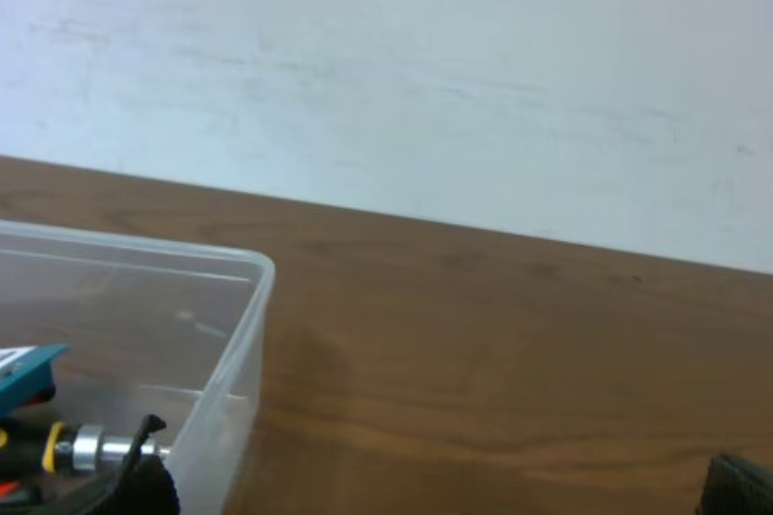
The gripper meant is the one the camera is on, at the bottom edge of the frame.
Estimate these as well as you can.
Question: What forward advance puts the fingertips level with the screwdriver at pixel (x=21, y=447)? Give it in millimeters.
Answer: 132 millimeters.

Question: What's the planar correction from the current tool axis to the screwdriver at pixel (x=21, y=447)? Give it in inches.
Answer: Left 7.7 inches, down 3.9 inches.

